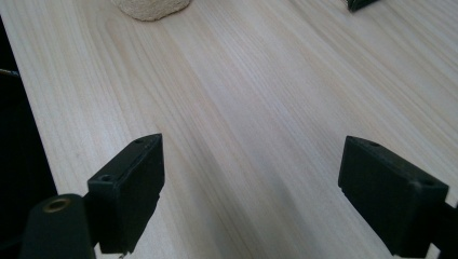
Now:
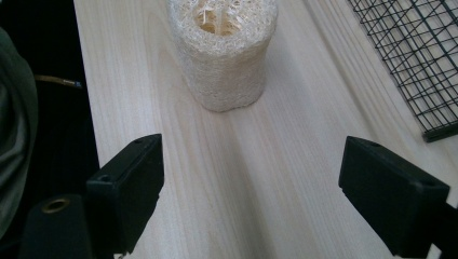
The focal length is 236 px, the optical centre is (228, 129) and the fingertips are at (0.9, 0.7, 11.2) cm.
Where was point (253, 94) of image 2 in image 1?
[183, 1]
